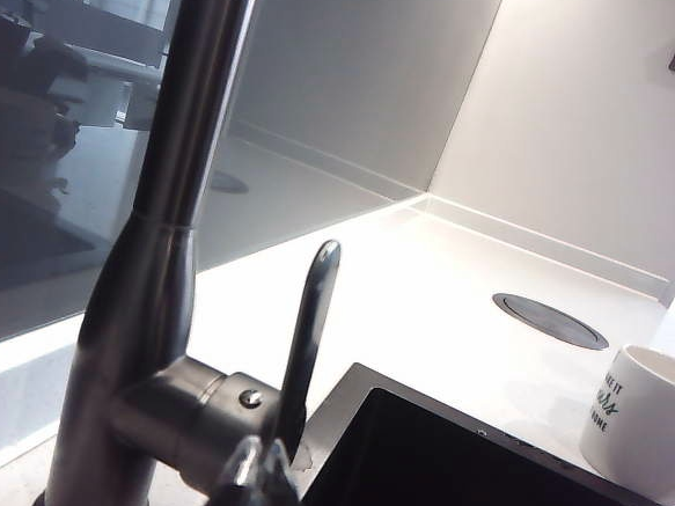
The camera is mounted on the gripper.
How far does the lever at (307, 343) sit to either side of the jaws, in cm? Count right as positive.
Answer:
+0.7
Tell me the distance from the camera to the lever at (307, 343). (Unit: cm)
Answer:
15.5
